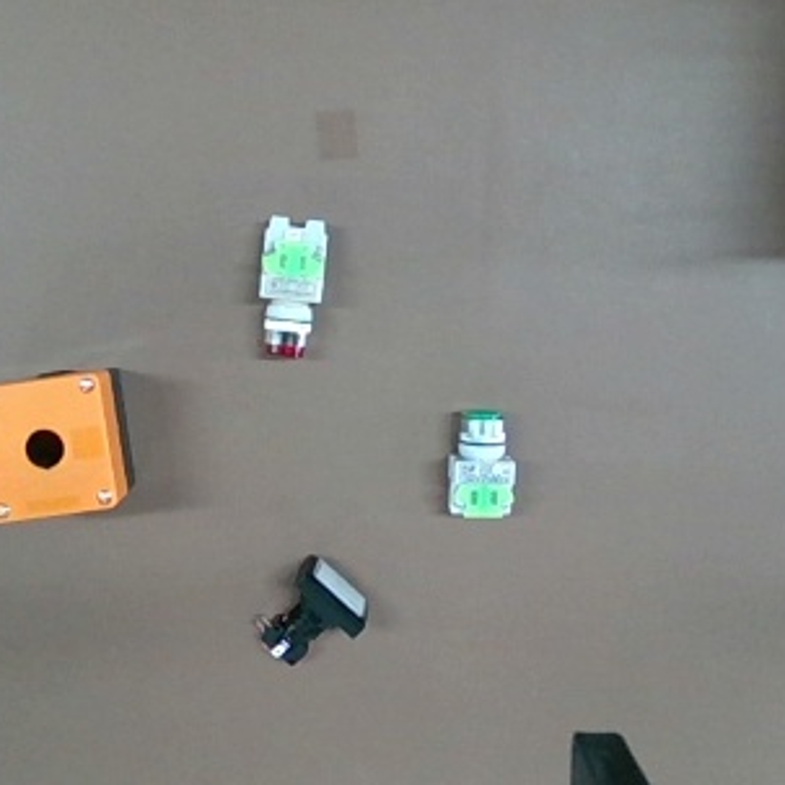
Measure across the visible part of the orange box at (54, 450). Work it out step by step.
True span ≈ 7.7 cm
Endpoints: (44, 377), (64, 513)
Span in the image = √((64 − 44)² + (513 − 377)²) = 137 px
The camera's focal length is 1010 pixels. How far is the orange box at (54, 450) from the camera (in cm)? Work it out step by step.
Distance from the camera = focal length × true span ÷ span in the image = 1010 × 7.7 ÷ 137 = 56.8 cm
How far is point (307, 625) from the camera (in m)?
0.620
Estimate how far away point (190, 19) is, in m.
0.602
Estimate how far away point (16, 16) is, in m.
0.598
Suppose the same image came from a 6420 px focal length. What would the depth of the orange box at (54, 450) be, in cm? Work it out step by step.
Distance from the camera = focal length × true span ÷ span in the image = 6420 × 7.7 ÷ 137 = 360.8 cm
